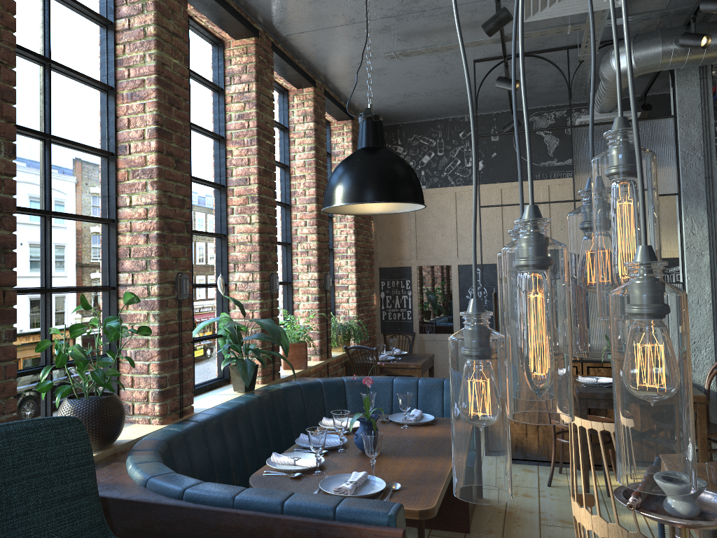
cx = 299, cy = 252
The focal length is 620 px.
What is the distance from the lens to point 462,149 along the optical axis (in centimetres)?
692

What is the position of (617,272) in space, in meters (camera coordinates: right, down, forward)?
(0.40, 0.03, 0.79)

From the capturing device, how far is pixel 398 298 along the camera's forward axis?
7.11 metres

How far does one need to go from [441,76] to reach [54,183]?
3.88 m

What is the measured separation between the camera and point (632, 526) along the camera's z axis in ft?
12.0

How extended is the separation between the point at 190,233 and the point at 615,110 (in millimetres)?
4214

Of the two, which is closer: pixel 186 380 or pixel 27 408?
pixel 27 408

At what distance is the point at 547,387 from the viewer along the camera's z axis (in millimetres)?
734

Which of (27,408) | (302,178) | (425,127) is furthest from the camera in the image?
(425,127)

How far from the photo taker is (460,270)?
22.5 ft

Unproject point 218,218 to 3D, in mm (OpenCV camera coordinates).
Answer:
(-562, -241, 4272)

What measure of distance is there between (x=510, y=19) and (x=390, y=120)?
3.53m

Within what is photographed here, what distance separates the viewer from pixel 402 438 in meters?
3.28

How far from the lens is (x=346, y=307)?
6487mm

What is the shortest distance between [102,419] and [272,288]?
1.90 m

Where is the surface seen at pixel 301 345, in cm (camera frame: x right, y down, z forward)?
(1, 72, 483)

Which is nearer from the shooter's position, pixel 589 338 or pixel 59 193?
pixel 589 338

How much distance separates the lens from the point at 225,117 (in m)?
4.33

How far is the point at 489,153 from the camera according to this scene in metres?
6.82

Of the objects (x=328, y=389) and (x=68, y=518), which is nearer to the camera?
(x=68, y=518)

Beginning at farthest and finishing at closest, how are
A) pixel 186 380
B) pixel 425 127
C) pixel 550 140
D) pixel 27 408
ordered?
pixel 425 127 → pixel 550 140 → pixel 186 380 → pixel 27 408

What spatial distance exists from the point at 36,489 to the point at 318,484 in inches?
45.5

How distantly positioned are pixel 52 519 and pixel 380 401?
2696 millimetres
